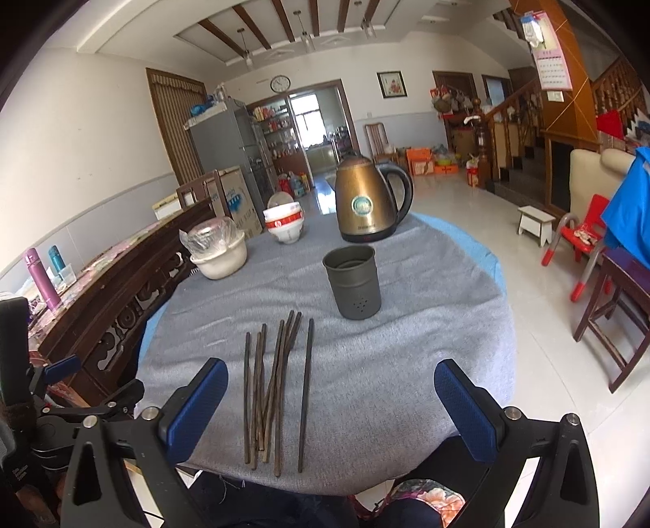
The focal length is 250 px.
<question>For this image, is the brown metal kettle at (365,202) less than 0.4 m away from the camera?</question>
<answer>Nope.</answer>
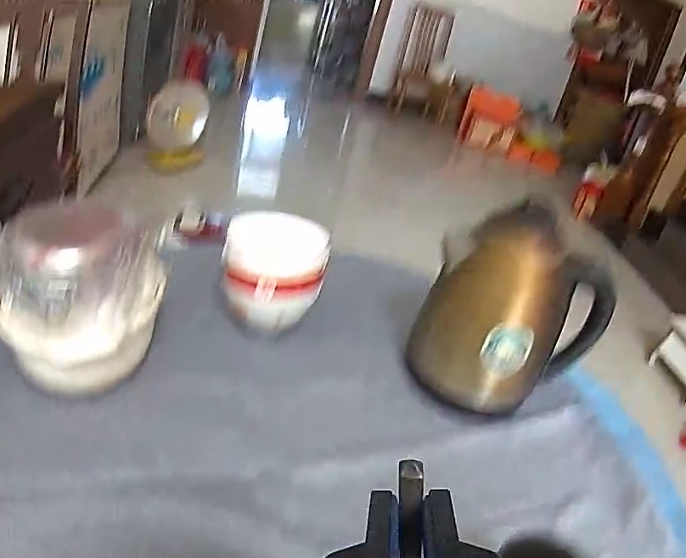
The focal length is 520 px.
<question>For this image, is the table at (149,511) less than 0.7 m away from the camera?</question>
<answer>Yep.</answer>
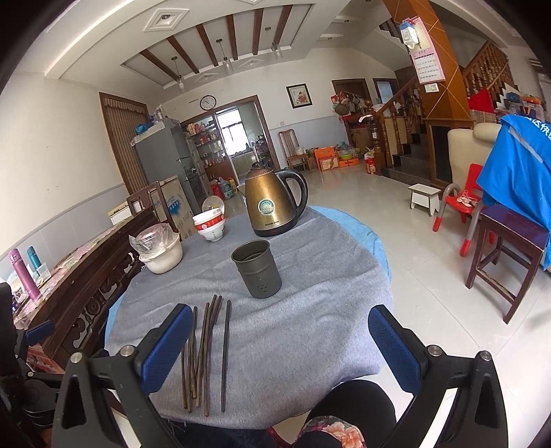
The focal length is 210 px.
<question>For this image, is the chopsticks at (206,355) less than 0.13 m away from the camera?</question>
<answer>Nope.</answer>
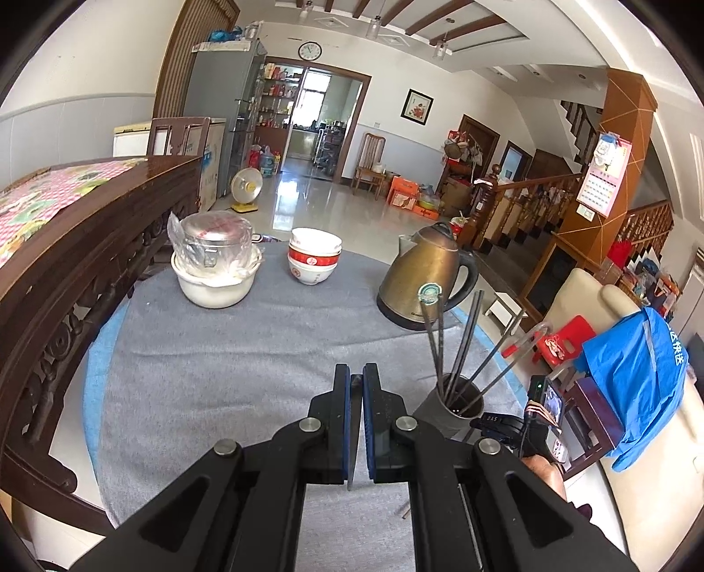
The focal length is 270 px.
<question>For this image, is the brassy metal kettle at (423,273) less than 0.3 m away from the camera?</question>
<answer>Nope.</answer>
